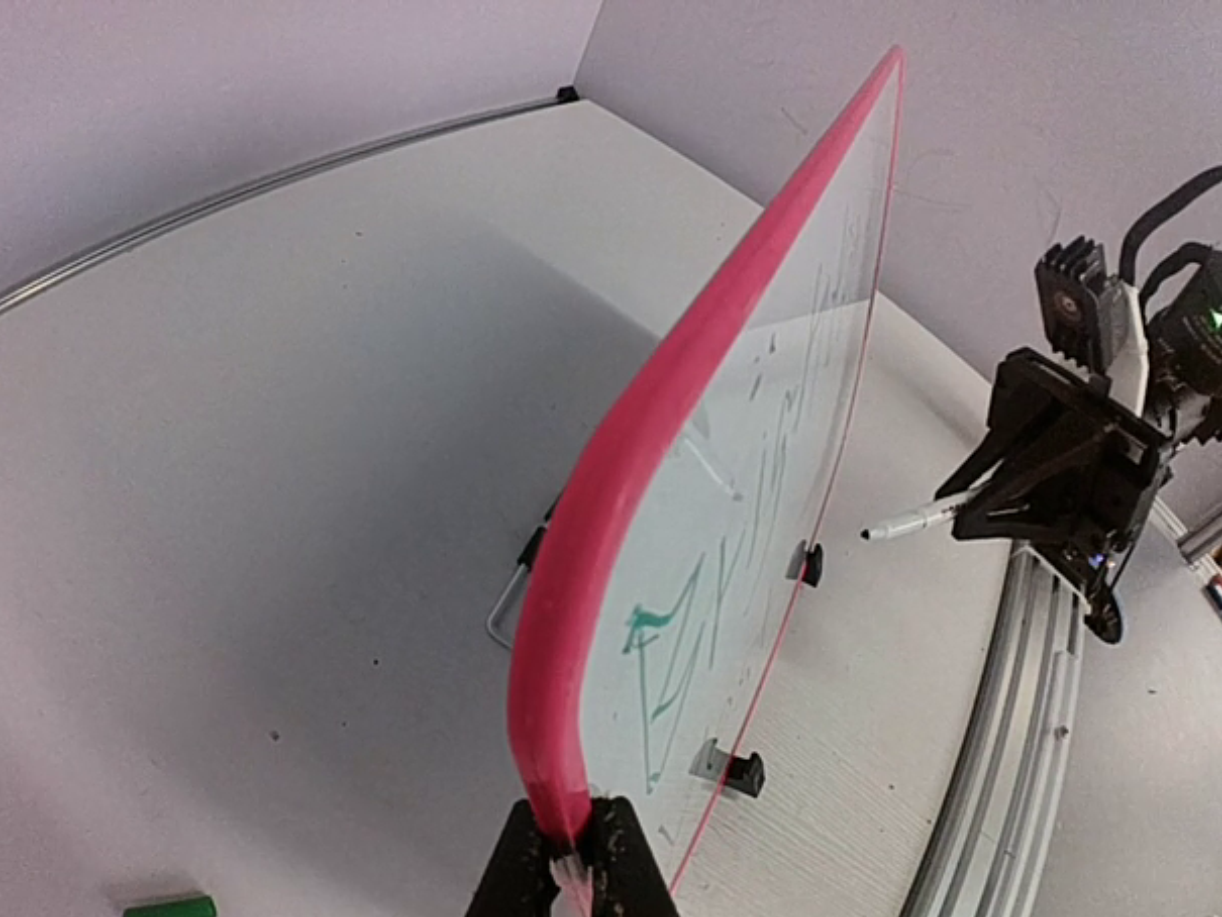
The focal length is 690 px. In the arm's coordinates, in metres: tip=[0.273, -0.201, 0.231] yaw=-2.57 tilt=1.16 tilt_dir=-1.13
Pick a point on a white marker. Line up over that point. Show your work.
White marker: pixel (944, 510)
Spot straight below the gripper: (430, 901)
Offset right in the image ≈ 0.178 m
Offset up in the image ≈ 0.136 m
Image right, in the arm's axes = (cos(yaw), sin(yaw)) = (cos(-2.57), sin(-2.57)) = (-0.841, -0.541)
Image up, in the arm's axes = (-sin(yaw), cos(yaw)) = (0.541, -0.841)
Move = offset right * image right + offset up * image up = 0.178 * (-0.841, -0.541) + 0.136 * (0.541, -0.841) = (-0.076, -0.211) m
New position = tip + move = (0.273, -0.201) + (-0.076, -0.211) = (0.197, -0.412) m
Distance to move = sqrt((-0.076)^2 + (-0.211)^2) = 0.224 m
Lined up to begin with (within 0.02 m)? 0.224 >= 0.02, so no
